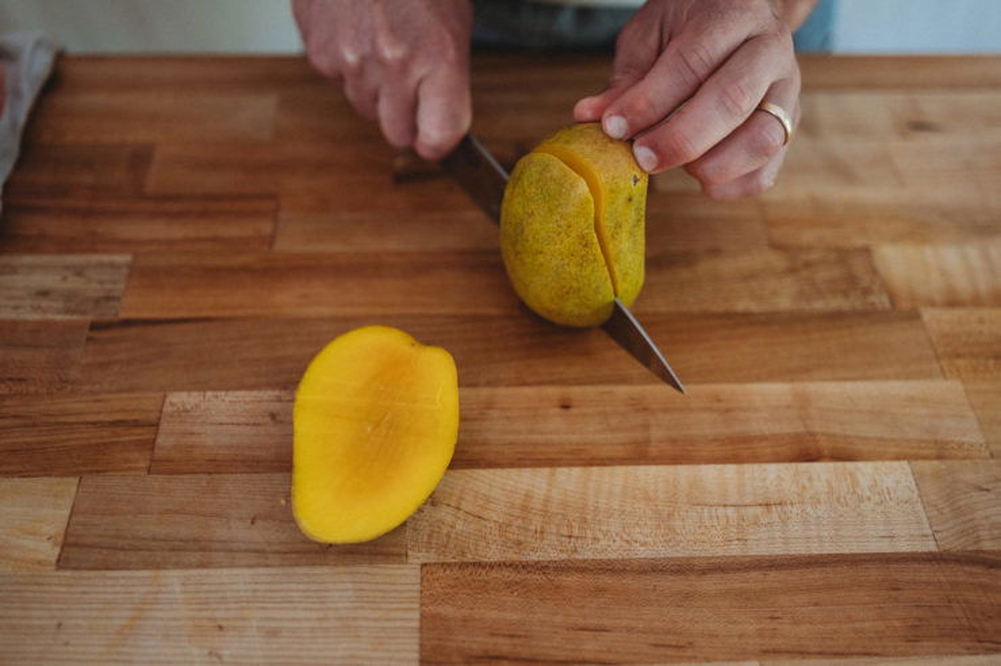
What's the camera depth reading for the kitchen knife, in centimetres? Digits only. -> 58.4
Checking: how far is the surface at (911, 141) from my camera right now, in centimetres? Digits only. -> 64.9
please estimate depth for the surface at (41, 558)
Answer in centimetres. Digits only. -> 47.8
